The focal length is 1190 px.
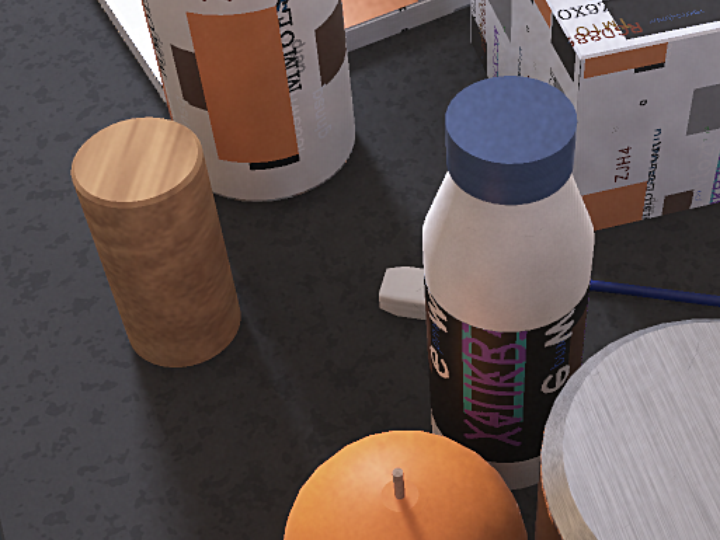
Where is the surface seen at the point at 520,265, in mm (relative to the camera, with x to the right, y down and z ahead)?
(38, -1, 280)

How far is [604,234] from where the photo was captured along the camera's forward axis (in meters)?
0.414

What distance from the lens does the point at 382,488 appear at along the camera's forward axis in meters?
0.287

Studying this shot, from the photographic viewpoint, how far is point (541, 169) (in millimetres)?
263

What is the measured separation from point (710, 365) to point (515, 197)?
0.058 metres

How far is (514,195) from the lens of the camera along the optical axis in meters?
0.268

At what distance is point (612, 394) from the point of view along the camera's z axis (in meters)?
0.237

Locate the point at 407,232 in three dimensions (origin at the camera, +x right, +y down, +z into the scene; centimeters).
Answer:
(1.7, -1.3, 42.2)

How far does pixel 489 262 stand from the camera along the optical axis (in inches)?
11.06

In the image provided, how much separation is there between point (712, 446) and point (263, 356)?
0.624 feet

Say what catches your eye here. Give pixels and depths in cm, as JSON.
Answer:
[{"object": "cylinder", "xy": [159, 239], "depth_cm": 34.4}, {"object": "box", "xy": [628, 45], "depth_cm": 35.6}, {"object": "bottle", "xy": [505, 271], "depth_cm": 28.1}]

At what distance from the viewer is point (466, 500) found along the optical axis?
0.287 metres

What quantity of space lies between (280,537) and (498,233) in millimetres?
123

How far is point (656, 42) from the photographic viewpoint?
0.357 m

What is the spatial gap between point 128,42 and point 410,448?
27.1 centimetres
